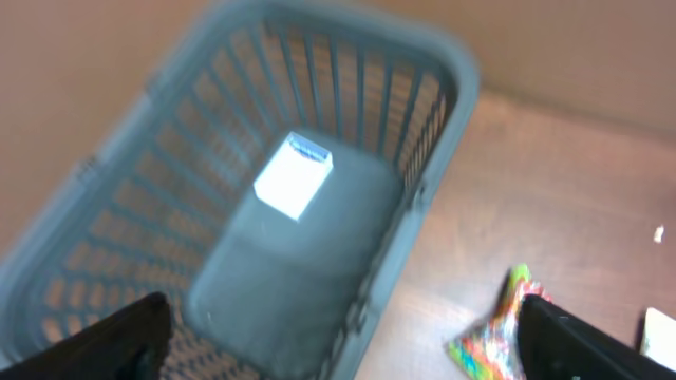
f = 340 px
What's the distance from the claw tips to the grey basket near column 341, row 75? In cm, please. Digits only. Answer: 35.4
